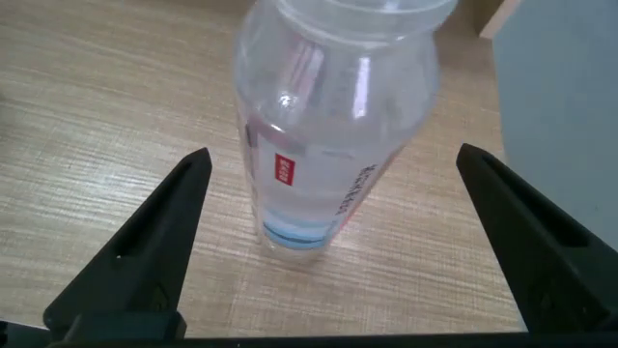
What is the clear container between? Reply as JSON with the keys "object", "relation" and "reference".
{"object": "clear container", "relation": "between", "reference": "two black gripper fingers"}

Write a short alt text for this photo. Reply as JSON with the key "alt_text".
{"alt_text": "A clear plastic container with a small red label, between two black gripper fingers above a wood-grain surface"}

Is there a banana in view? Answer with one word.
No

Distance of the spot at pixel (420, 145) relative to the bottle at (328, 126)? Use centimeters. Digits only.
21.4

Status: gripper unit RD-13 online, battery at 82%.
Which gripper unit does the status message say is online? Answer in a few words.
Unit RD-13

